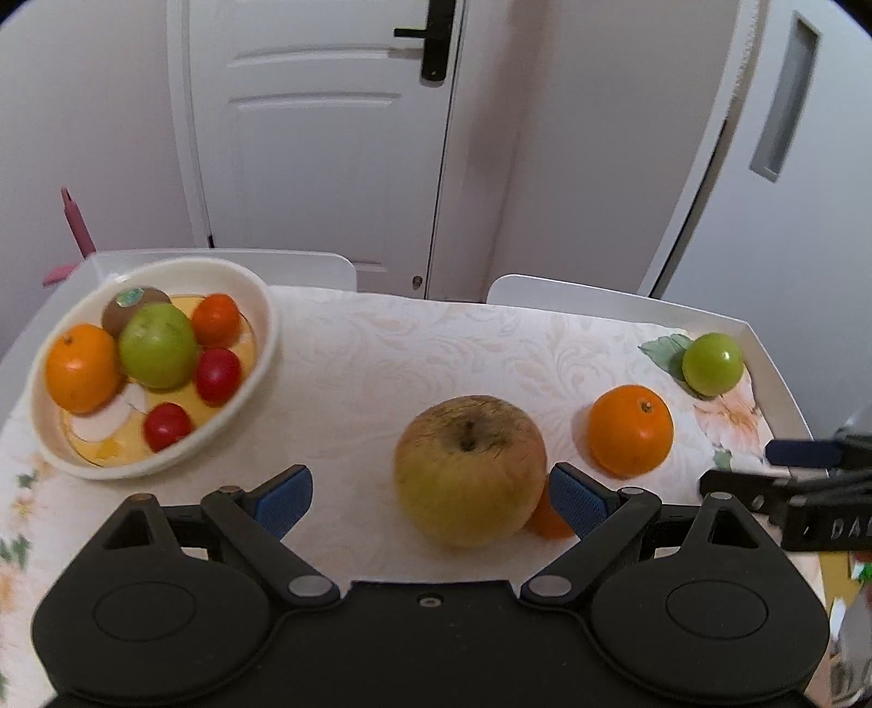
> Quick one: is the big yellow apple under 10 cm wide? Return a boolean.
True
> Which is farther out, the small orange or the big yellow apple? Answer in a sentence.
Of the small orange and the big yellow apple, the more distant from the viewpoint is the small orange.
> Estimate depth: the white bowl. Answer in a sentence.
From the lens, the white bowl is about 24.1 cm away.
